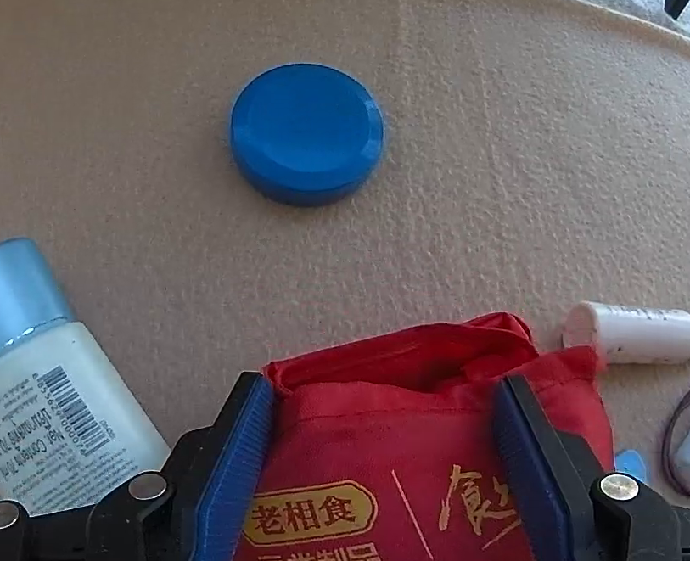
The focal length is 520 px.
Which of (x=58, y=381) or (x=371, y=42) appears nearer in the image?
(x=58, y=381)

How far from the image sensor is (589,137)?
0.197 m

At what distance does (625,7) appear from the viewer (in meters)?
0.239

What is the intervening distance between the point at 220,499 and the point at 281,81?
5.16 inches

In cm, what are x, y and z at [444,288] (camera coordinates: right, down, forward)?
(3.1, 0.3, 16.4)

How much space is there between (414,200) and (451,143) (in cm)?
3.0

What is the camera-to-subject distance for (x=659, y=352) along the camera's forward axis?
6.11 inches

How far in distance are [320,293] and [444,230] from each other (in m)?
0.047

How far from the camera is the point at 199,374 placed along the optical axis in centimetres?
14.4

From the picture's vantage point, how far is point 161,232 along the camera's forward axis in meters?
0.154

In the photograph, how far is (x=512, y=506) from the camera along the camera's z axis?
96 millimetres

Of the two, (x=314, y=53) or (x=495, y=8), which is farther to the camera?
(x=495, y=8)

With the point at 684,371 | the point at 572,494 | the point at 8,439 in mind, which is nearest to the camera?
the point at 572,494

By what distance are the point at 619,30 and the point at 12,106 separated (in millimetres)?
286

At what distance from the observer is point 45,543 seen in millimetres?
68

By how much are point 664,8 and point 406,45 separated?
198 millimetres

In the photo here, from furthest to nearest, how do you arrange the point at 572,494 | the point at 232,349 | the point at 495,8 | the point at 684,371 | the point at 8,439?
1. the point at 495,8
2. the point at 684,371
3. the point at 232,349
4. the point at 8,439
5. the point at 572,494

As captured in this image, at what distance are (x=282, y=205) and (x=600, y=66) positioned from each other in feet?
0.555

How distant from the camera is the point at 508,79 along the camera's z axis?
0.199 meters

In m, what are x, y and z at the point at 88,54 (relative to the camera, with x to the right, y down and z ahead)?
(-0.099, -0.083, 0.169)

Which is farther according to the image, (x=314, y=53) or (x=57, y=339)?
(x=314, y=53)

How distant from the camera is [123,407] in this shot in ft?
0.387

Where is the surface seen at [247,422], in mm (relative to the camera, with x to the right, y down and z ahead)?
(-20, 29, 102)
